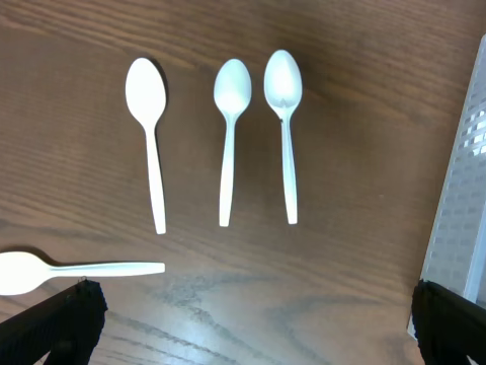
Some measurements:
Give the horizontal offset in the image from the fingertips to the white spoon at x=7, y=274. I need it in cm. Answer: Roughly 22.7 centimeters left.
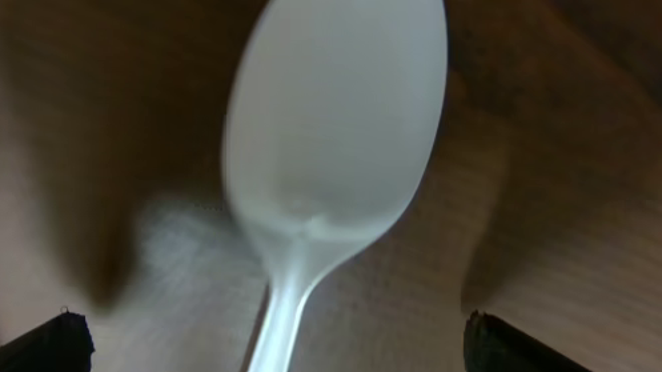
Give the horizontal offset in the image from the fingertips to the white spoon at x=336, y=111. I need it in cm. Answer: Roughly 1.3 centimeters right.
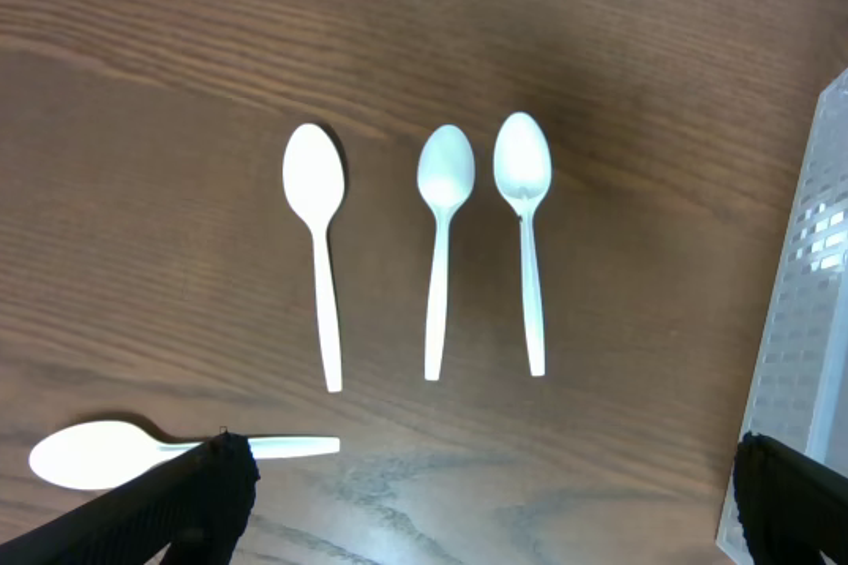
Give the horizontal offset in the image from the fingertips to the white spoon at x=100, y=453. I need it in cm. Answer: Roughly 22.8 centimeters left.
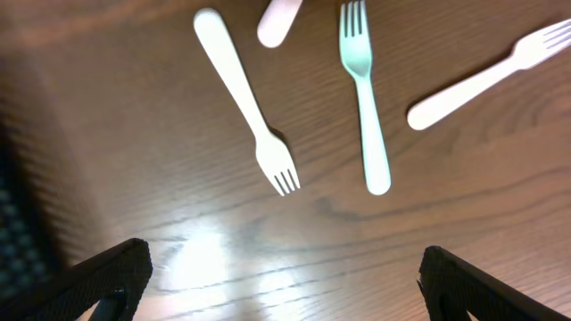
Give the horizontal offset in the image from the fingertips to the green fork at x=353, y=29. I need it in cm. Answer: Roughly 5.6 centimeters right.
